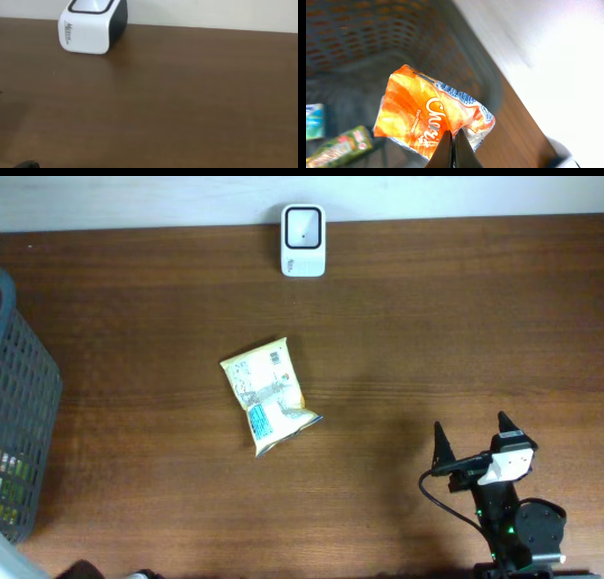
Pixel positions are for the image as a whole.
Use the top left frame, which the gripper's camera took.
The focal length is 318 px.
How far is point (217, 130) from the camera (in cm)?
37.0
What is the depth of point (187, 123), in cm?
38.2
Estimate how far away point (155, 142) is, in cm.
35.3
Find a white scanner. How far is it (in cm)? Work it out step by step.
Pixel: (94, 19)
Edge pixels: (59, 18), (127, 18)
Apparent size = 127 - 59 = 68 px
Real size ≈ 12.0 cm
Distance from the camera = focal length × real size / apparent size = 318 × 12.0 / 68 = 56.1 cm
